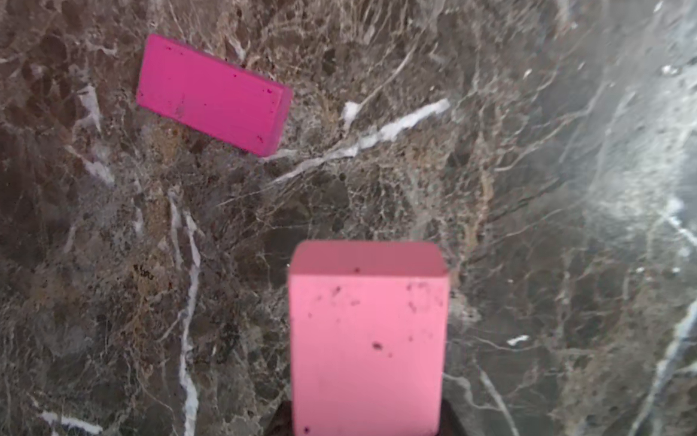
Input: is the pink rectangular block near [364, 329] nearer to camera compared to the surface at [489, 274]
Output: yes
Input: camera to the surface at [311, 239] distance pls
Output: roughly 19.3 cm
Input: How far apart, point to point, are the pink rectangular block near [364, 329] and the surface at [263, 426]?
Output: roughly 19.0 cm
Input: From this vantage point, how far off is the surface at [235, 351]?
Output: roughly 21.8 cm
Input: If I'm looking through this camera, how far away is the surface at [522, 294]?
Output: roughly 18.2 cm
Input: Checking: how far is the surface at [447, 367] from the surface at [522, 294]?
Output: roughly 5.0 cm
Input: For this image, is the surface at [263, 426] less than 49 cm away from the camera?
Output: yes
Input: Does the gap between the lens and the surface at [192, 343] exceed 10 cm?
Output: yes
